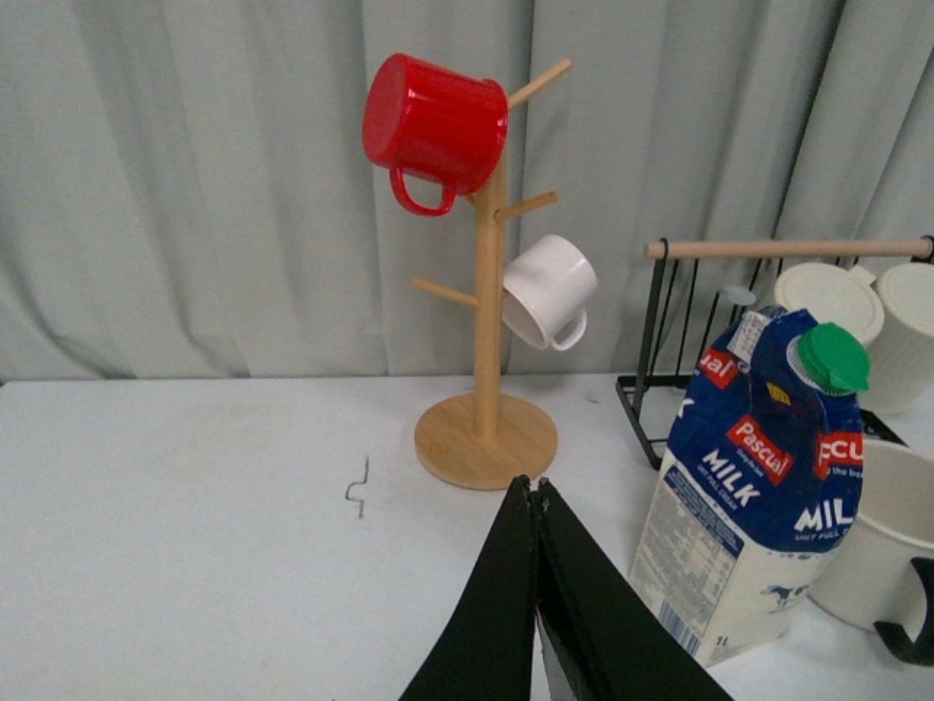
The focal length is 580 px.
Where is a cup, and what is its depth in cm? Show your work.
Position in the image: (549, 284)
Endpoints: (514, 332), (586, 259)
Span in pixels = sqrt((586 - 514)^2 + (332 - 259)^2) = 103 px
Actual span: about 8.4 cm
Depth = focal length * actual span / span in pixels = 580 * 8.4 / 103 = 47.3 cm
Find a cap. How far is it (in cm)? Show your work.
Position in the image: (835, 358)
Endpoints: (800, 357), (867, 357)
Span in pixels = 867 - 800 = 67 px
Actual span: about 2.8 cm
Depth = focal length * actual span / span in pixels = 580 * 2.8 / 67 = 24.2 cm
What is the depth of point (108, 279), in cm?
52.0
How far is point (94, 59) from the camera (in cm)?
41.8
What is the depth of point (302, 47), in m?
0.421
